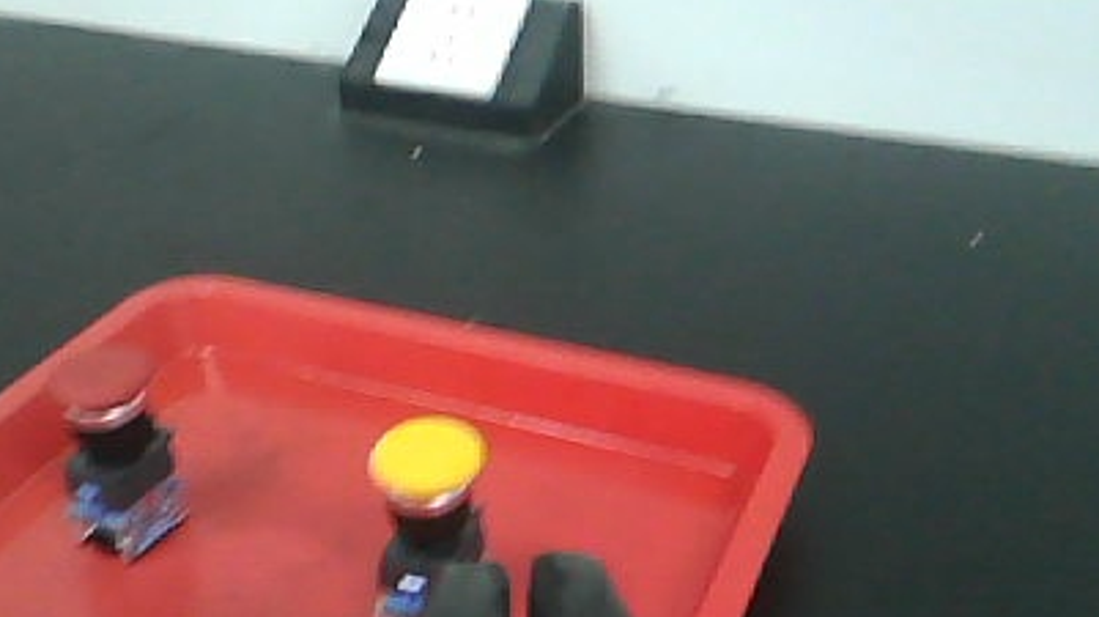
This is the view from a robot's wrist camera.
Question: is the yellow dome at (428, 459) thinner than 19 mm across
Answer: No

